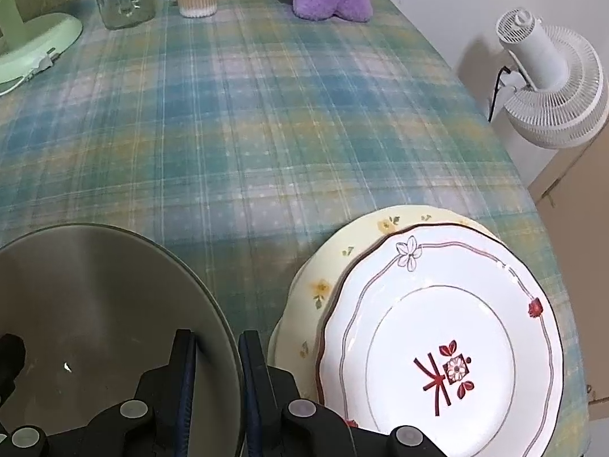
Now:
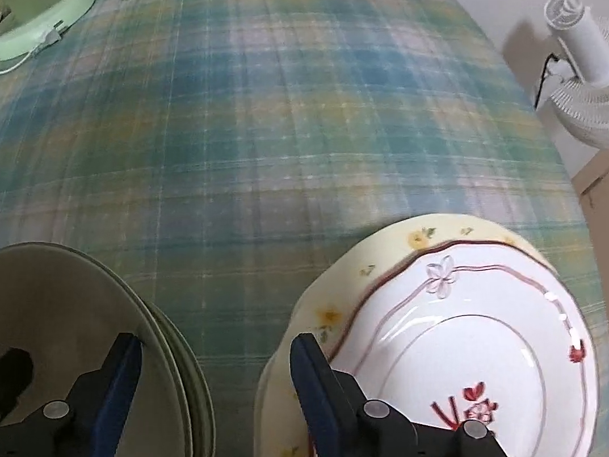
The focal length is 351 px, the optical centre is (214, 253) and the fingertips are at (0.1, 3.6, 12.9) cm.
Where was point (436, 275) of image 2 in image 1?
[404, 252]
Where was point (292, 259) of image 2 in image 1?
[281, 252]
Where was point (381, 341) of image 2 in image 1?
[365, 307]
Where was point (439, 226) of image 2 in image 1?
[403, 214]
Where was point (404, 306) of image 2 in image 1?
[380, 278]
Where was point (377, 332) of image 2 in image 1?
[360, 300]
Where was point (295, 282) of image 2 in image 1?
[286, 270]
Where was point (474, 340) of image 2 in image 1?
[442, 306]
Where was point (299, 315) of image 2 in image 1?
[296, 291]
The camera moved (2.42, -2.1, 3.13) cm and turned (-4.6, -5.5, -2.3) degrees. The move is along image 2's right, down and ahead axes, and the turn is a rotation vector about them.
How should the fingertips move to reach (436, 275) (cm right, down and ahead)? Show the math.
Match in image 1: (404, 252)
Lens distortion: too large to triangulate
Estimated depth ≈ 14.1 cm
Right of the camera ≈ 10.5 cm
Down from the camera ≈ 1.0 cm
From the fingertips = (right, down, depth) − fingertips = (10.5, 1.0, 14.1) − (0.1, 3.6, 12.9) = (10.4, -2.6, 1.2) cm
Between the fingers? no
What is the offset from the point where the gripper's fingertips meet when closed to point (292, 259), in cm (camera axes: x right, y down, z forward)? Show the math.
Match in image 1: (281, 252)
Lens distortion: small
Corrected for the turn = (281, 252) rotated by (4.6, 5.5, 2.3) degrees = (318, 227)
Disparity in y = 227 − 259 = -32 px
Pixels from centre = 227 − 253 = -26 px
Depth = (focal length × move down − pixels from centre × move ahead) ÷ disparity = (351 × (-2.1) − (-26) × 3.13) ÷ (-32) = (-737.1 − (-81.38)) ÷ (-32) = -655.72 ÷ (-32) = 20.5 cm
Right of the camera ≈ 4.7 cm
Down from the camera ≈ 0.3 cm
From the fingertips = (right, down, depth) − fingertips = (4.7, 0.3, 20.5) − (0.1, 3.6, 12.9) = (4.6, -3.3, 7.6) cm
Between the fingers? no
